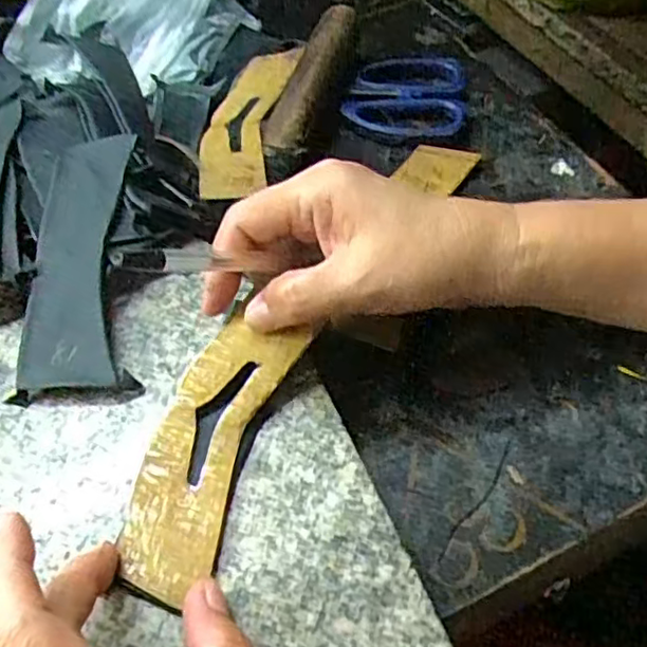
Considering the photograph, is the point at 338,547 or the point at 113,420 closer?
the point at 338,547

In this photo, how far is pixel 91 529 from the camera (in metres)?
0.257

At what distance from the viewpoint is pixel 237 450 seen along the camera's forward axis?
271mm

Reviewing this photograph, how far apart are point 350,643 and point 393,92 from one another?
0.332 m

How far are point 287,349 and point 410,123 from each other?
20.1cm

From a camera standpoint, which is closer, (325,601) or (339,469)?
(325,601)

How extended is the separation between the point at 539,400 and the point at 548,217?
8.2cm

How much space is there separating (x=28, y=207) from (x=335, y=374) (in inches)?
6.87

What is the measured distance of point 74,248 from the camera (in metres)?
0.320

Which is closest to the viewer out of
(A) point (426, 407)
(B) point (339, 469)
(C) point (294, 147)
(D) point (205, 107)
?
(B) point (339, 469)

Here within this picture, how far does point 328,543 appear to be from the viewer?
25.2 centimetres

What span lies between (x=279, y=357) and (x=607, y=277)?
140mm

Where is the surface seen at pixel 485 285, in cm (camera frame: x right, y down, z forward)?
(6.7, -1.5, 28.0)

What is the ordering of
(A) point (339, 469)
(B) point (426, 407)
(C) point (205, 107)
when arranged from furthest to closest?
(C) point (205, 107) → (B) point (426, 407) → (A) point (339, 469)

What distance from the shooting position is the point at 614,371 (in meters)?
0.314

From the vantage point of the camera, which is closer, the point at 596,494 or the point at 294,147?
the point at 596,494

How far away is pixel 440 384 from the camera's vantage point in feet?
1.034

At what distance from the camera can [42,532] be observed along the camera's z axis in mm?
257

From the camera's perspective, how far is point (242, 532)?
0.256 m

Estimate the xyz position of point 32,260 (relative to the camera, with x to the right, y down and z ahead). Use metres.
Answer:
(-0.135, -0.029, 0.314)

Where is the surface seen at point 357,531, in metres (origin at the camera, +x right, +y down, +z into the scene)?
(0.013, 0.078, 0.255)

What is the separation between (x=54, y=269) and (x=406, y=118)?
23.2 cm

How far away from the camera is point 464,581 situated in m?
0.261
